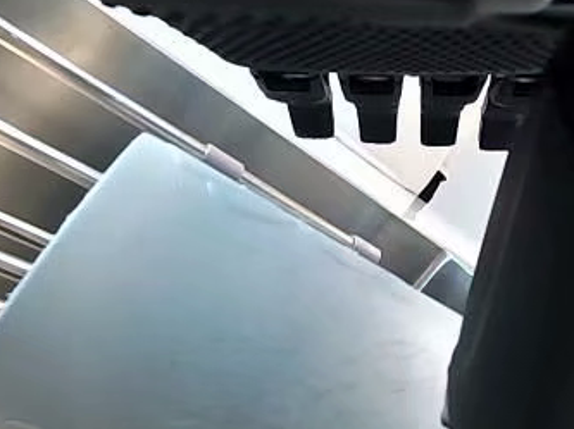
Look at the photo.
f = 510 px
viewer distance to the cup at (218, 369)	0.12 metres.
pixel (304, 293) distance to camera	0.13 metres.
Euclidean the cup at (218, 369)–pixel (38, 383)	0.03 metres.
pixel (169, 19) distance from lens	0.07 metres.
lens-to-pixel (288, 307) distance	0.13 metres.
range to pixel (154, 157)	0.13 metres.
